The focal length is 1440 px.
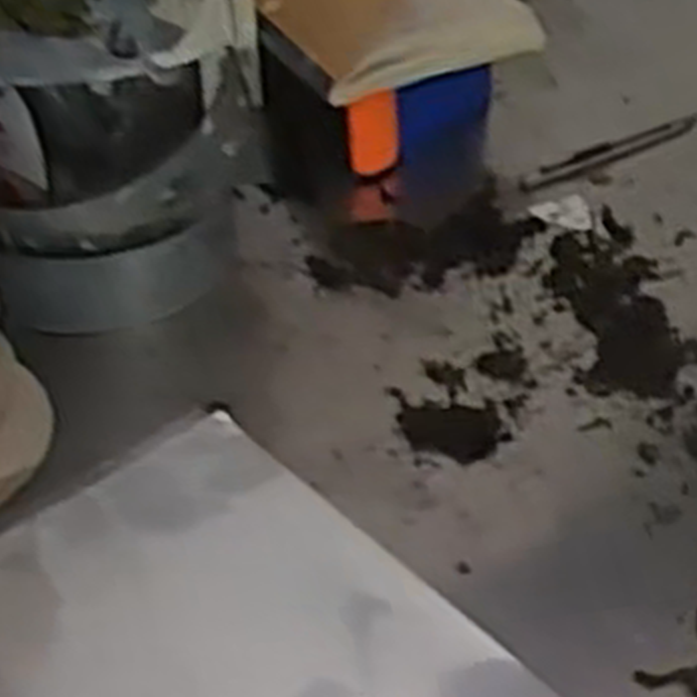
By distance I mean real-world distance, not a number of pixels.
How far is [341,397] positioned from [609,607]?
190 millimetres

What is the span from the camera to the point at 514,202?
2.888 feet

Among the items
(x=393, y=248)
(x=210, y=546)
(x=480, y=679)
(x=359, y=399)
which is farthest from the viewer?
(x=393, y=248)

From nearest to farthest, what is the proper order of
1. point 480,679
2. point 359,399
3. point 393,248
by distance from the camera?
1. point 480,679
2. point 359,399
3. point 393,248

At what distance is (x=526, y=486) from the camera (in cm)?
70.1

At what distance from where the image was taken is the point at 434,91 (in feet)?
2.89

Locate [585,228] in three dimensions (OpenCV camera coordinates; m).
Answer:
(0.142, -0.072, 0.861)

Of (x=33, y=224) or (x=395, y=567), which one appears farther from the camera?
(x=33, y=224)

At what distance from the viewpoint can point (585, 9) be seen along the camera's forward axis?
1093mm

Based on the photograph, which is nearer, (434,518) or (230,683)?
(230,683)

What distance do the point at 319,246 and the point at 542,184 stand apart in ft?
0.48

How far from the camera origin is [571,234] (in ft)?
2.80

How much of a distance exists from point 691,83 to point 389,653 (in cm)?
54.0

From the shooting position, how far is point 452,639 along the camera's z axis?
61.0 centimetres

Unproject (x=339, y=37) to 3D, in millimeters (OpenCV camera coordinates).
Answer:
(-5, -208, 983)

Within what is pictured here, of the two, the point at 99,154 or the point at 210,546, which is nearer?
the point at 210,546

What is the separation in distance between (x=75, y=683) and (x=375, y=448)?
7.51 inches

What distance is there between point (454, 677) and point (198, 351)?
0.27 m

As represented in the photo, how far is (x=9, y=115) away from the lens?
0.76m

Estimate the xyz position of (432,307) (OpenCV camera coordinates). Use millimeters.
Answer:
(47, -23, 808)

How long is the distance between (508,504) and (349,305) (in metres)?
0.18

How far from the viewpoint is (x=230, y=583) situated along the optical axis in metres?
0.65

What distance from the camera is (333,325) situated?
0.80 metres
